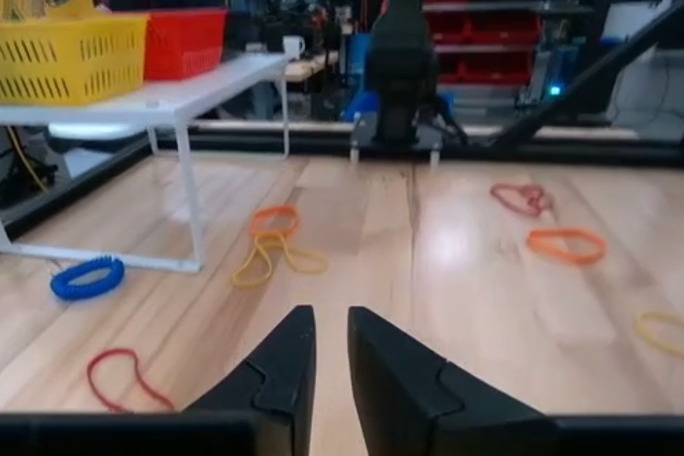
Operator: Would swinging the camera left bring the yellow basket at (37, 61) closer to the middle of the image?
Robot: Yes
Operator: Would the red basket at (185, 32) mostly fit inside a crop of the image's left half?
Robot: Yes
